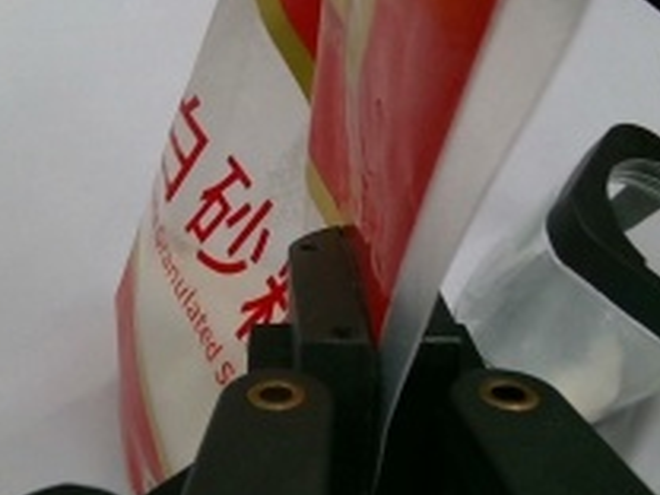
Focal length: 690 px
### Say whether the surface at column 169, row 433 is located less than 8.3 centimetres from the camera that shot this. True or false?
False

### Say whether the surface at column 506, row 318 is located less than 10 centimetres from the camera that shot this. True or false?
False

### Say whether the surface at column 166, row 93 is located less than 14 centimetres from the camera that shot this. True or false?
False

### Say whether the surface at column 11, row 268 is located less than 10 centimetres from the camera that shot this. True or false?
False

### Say whether the surface at column 128, row 468 is located less than 50 centimetres from the camera that shot this. True or false?
True

### Say whether the surface at column 318, row 372 is located less than 20 centimetres from the camera that shot this. True or false?
True

